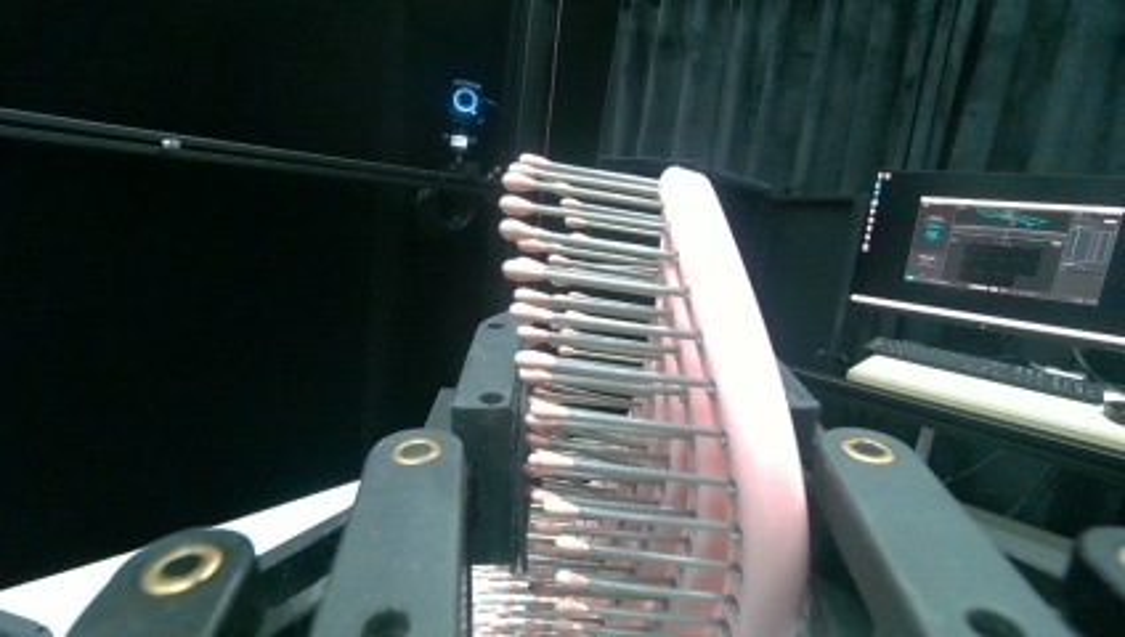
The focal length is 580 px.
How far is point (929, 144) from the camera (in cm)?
172.9
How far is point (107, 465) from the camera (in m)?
1.063
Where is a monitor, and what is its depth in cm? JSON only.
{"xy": [991, 248], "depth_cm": 132.4}
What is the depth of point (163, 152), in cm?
97.7
